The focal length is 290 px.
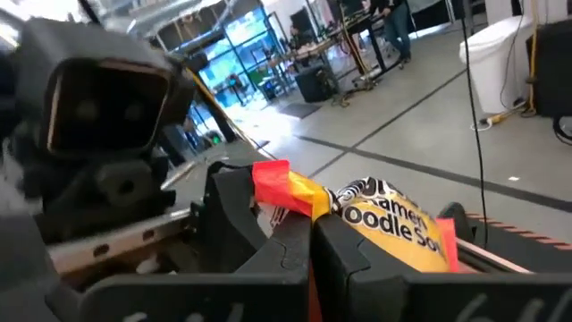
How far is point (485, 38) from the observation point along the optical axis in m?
2.137

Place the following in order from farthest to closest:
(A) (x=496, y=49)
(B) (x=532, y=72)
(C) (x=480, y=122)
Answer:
(C) (x=480, y=122) → (A) (x=496, y=49) → (B) (x=532, y=72)

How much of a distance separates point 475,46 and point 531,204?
124.5 centimetres

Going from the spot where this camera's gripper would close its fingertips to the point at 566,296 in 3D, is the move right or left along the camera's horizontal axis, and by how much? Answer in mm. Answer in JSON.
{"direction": "right", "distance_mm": 24}

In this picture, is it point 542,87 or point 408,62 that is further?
point 408,62

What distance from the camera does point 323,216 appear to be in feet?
0.299

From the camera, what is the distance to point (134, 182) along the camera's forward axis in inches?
5.17

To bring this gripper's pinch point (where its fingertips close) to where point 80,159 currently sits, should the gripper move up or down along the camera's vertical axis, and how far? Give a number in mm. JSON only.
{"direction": "up", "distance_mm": 20}

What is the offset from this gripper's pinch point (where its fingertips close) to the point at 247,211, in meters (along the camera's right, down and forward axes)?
(-0.028, 0.004, 0.026)

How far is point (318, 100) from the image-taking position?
523.0 cm

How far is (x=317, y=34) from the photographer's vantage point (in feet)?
17.011

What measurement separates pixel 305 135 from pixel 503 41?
94.76 inches

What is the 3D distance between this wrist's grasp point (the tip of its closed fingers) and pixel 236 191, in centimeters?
4.8

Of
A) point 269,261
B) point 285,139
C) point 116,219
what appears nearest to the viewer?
point 269,261

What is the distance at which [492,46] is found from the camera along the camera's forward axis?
204.7cm

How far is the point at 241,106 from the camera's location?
5.649 meters

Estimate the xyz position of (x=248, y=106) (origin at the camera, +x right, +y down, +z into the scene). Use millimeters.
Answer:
(-687, -1090, 5663)

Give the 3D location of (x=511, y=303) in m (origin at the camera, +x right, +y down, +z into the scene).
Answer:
(0.028, 0.017, 0.035)

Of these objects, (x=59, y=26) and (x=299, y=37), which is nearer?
(x=59, y=26)

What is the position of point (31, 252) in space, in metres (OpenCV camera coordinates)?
(-0.069, 0.025, 0.079)

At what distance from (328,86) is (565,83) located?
357.0 centimetres

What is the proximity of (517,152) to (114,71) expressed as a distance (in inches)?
93.82

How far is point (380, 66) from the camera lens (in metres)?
4.658

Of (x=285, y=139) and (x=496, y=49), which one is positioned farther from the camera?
(x=285, y=139)

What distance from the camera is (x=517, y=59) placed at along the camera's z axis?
209.6cm

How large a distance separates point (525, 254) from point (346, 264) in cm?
159.8

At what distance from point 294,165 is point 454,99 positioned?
1783mm
